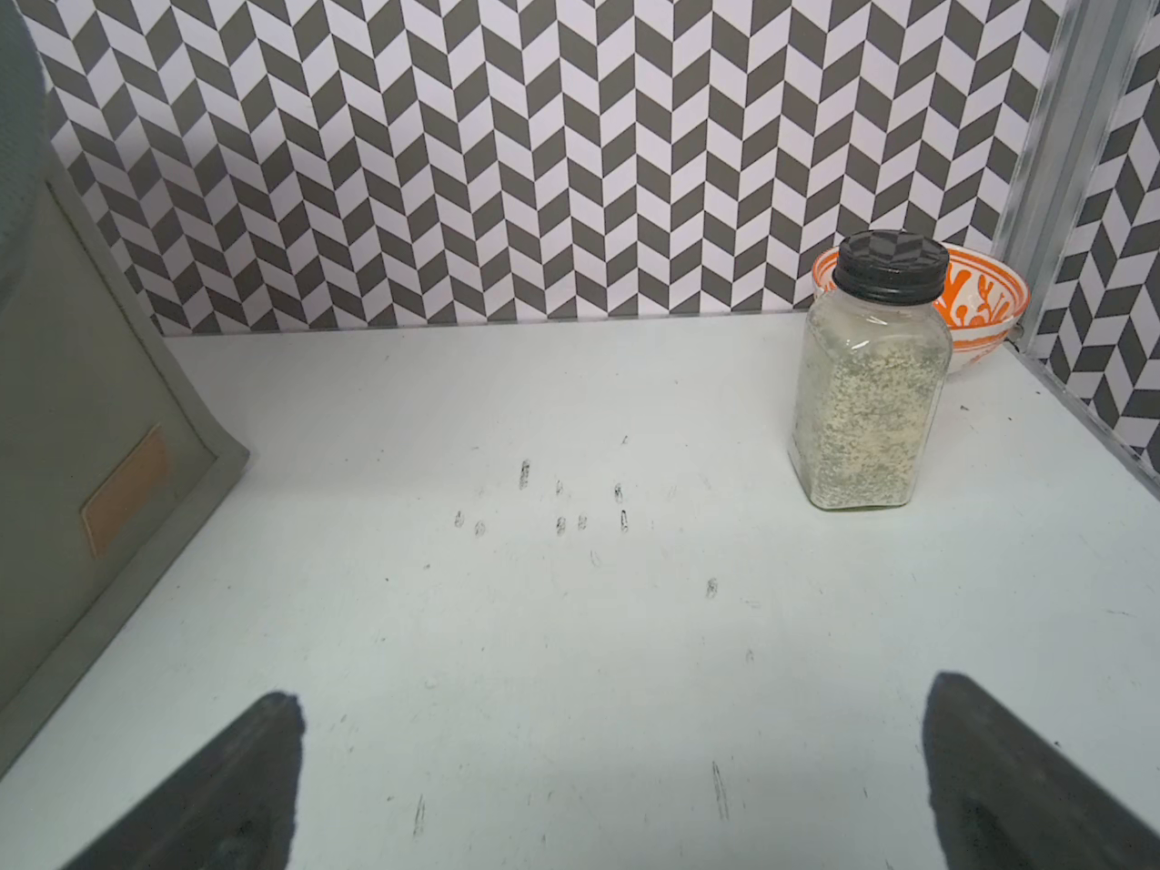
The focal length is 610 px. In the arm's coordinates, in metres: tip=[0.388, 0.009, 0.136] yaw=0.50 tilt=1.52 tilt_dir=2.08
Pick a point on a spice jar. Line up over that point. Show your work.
Spice jar: pixel (869, 389)
Where the gripper would land: below the picture
Offset right in the picture ~ 0.132 m
Offset up in the picture ~ 0.166 m
Picture right, in the arm's axes = (cos(yaw), sin(yaw)) = (cos(0.50), sin(0.50)) = (0.878, 0.479)
Picture up, in the arm's axes = (-sin(yaw), cos(yaw)) = (-0.479, 0.878)
Move = offset right * picture right + offset up * picture up = 0.132 * (0.878, 0.479) + 0.166 * (-0.479, 0.878) = (0.036, 0.209) m
Goal = tip + move = (0.388, 0.009) + (0.036, 0.209) = (0.424, 0.218) m
Length of the move = sqrt(0.036**2 + 0.209**2) = 0.212 m
Lined up before the move (within 0.02 m)? 0.212 >= 0.02, so no
